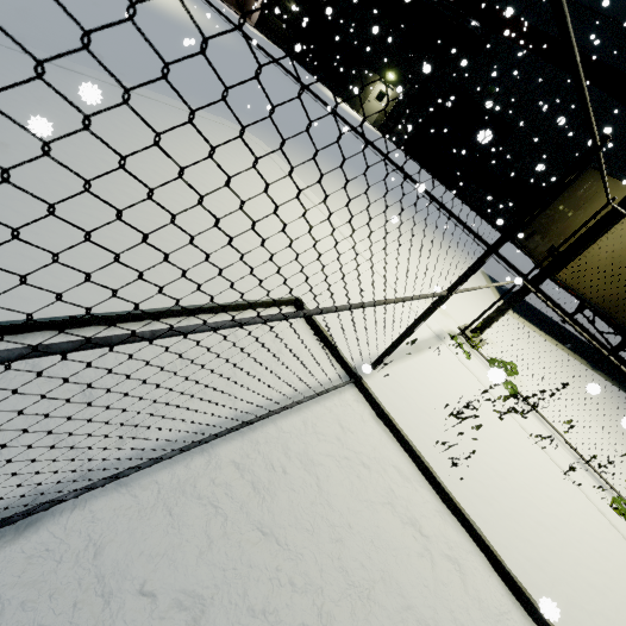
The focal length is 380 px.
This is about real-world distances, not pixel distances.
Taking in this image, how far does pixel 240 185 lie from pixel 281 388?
393 cm

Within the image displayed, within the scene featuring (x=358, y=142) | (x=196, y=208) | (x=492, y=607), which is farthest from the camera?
(x=358, y=142)

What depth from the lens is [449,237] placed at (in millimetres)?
14168

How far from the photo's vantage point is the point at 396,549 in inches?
122

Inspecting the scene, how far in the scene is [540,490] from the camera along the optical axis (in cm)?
471

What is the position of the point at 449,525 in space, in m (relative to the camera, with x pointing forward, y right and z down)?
(3.63, 1.26, 1.97)

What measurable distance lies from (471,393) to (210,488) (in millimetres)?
4151

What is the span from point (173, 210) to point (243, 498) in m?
3.36

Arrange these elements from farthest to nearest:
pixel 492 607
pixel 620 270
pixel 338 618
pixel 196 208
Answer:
pixel 620 270 → pixel 196 208 → pixel 492 607 → pixel 338 618

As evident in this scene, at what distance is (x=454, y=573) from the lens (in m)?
3.28

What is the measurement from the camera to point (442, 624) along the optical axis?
9.46 feet

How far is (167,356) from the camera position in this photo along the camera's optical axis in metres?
3.15

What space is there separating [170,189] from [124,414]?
3227mm

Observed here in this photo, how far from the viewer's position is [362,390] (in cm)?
427

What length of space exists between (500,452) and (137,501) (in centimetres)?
420

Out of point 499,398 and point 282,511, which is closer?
point 282,511

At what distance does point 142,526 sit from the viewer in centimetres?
220

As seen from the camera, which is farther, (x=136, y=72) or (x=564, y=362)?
(x=564, y=362)

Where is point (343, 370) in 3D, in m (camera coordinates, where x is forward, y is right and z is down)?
(4.40, 0.34, 0.66)

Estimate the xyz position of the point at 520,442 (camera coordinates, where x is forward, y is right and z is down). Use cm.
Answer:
(530, 279, 173)

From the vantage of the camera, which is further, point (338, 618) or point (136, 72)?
point (136, 72)

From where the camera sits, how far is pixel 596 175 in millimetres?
10579

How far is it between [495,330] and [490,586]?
6.70 meters
